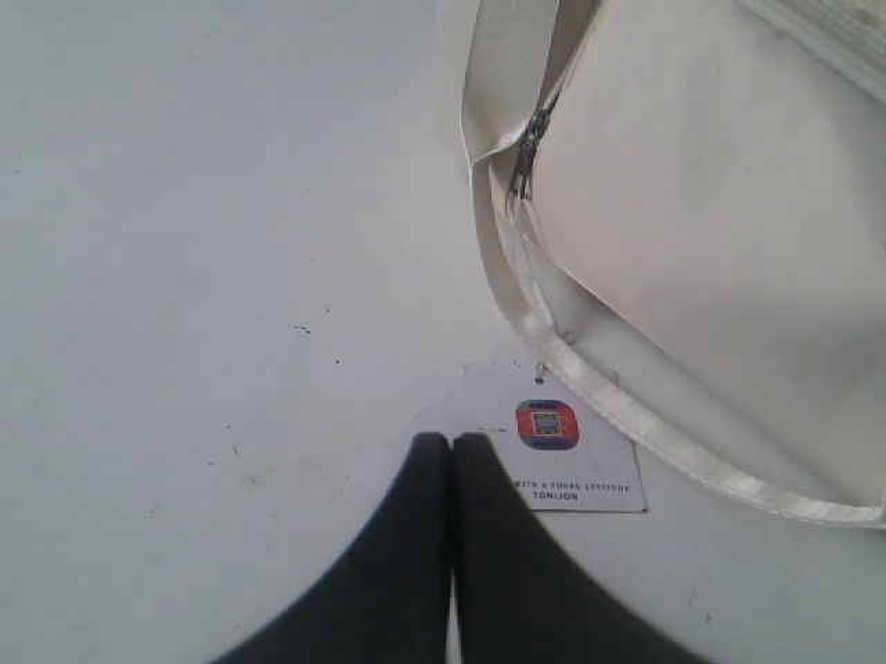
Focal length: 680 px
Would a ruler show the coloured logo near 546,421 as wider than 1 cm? yes
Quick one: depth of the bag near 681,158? The distance between the lens and the bag near 681,158 is 24.6 cm.
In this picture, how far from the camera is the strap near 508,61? The camera sees the strap near 508,61 at a depth of 30.1 cm.
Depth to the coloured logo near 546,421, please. Measured from the camera, the coloured logo near 546,421 is 28.8 cm away.
